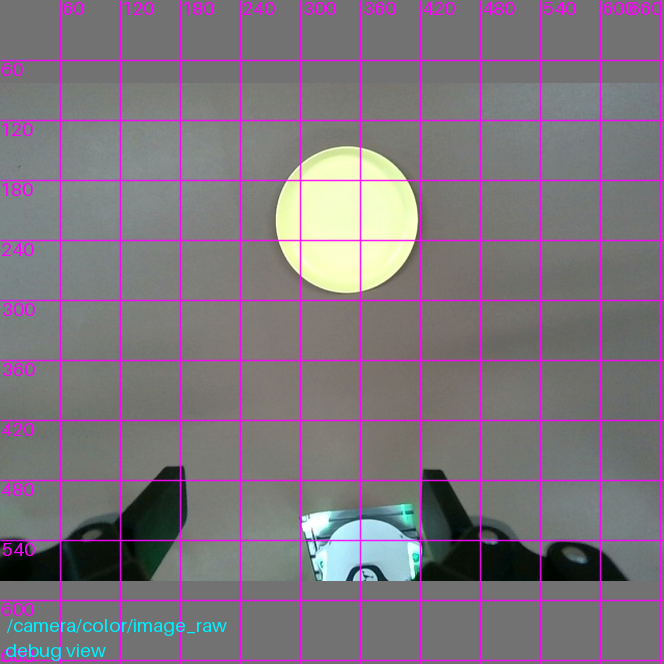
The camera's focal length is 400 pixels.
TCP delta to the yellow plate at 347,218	right: 31 mm; up: 169 mm; forward: 392 mm
